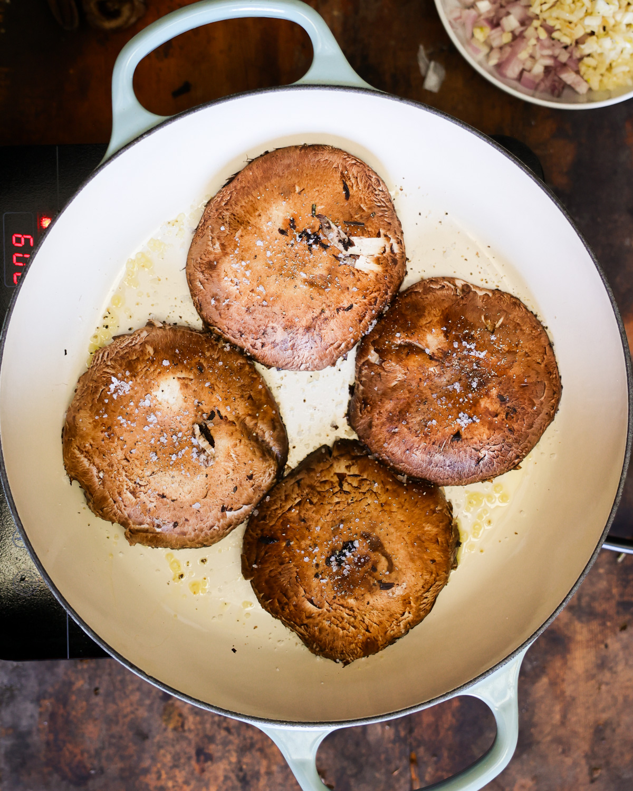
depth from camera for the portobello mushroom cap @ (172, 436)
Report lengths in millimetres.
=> 318
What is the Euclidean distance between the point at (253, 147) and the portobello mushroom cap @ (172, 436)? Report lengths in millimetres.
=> 151
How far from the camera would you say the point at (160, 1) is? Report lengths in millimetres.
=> 353
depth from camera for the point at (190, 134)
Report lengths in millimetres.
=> 323
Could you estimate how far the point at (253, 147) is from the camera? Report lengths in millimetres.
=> 333
